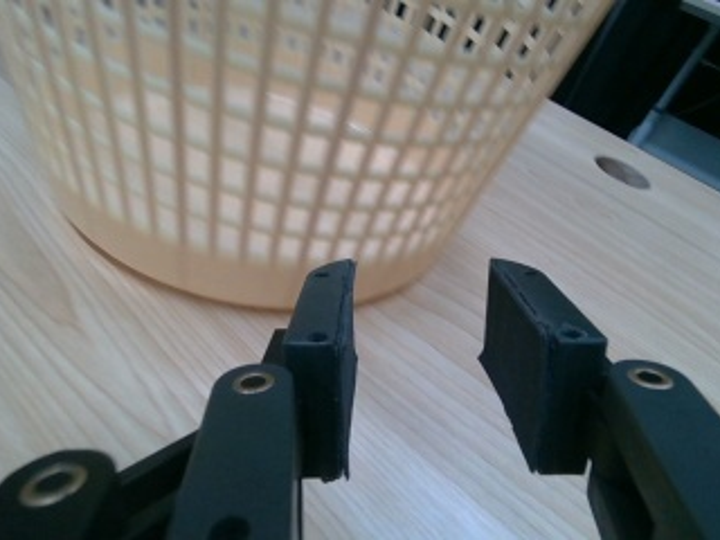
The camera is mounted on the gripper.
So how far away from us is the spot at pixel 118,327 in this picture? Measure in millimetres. I'd estimate 167 millimetres.
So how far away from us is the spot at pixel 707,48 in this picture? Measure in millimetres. I'd estimate 1580 millimetres.
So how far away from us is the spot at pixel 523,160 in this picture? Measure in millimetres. I'd estimate 358 millimetres.
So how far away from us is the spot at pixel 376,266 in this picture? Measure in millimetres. I'd estimate 189 millimetres.
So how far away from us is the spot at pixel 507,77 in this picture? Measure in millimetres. I'd estimate 144 millimetres.
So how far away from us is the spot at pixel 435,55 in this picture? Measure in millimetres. I'd estimate 130 millimetres.
